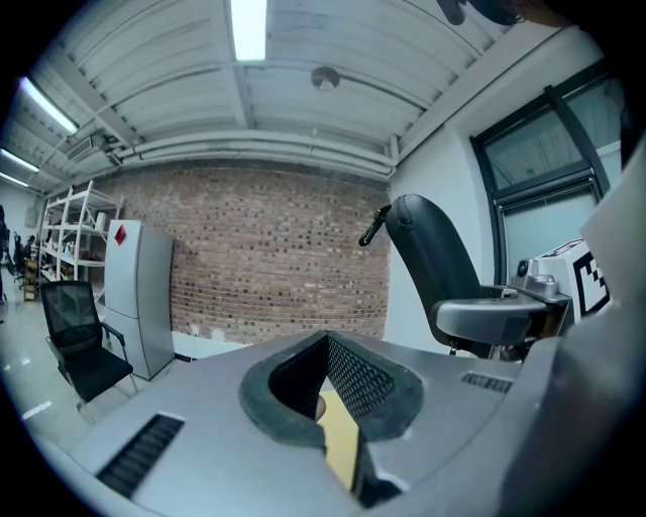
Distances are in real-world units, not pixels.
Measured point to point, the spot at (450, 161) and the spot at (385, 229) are 107 cm apart.
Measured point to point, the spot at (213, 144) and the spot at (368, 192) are 191 cm apart.
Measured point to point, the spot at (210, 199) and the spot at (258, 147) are 78 cm apart.
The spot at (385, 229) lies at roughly 186 cm from the camera.
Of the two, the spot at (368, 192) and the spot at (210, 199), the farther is the spot at (368, 192).
